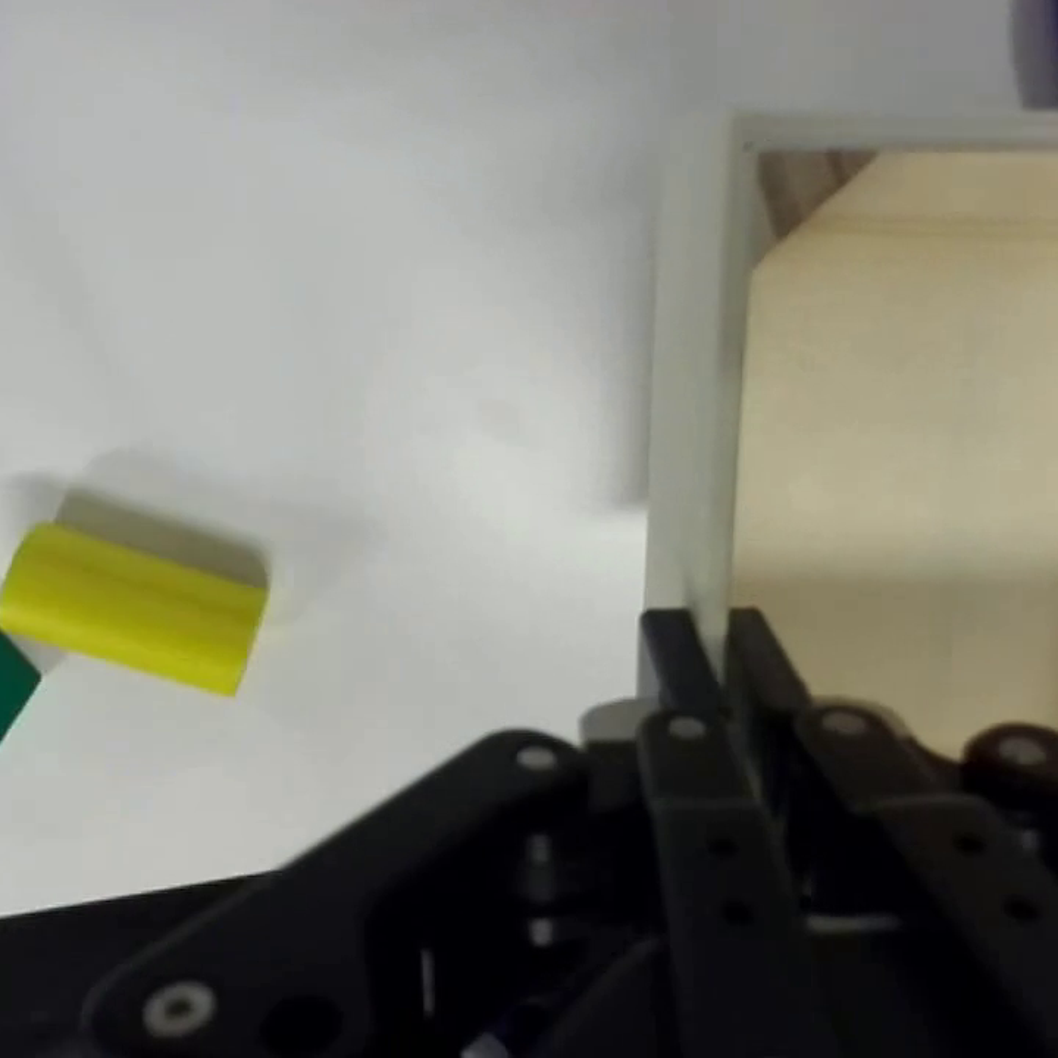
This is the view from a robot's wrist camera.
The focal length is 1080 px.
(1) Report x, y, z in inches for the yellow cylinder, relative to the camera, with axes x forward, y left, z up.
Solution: (10.3, 3.9, -0.6)
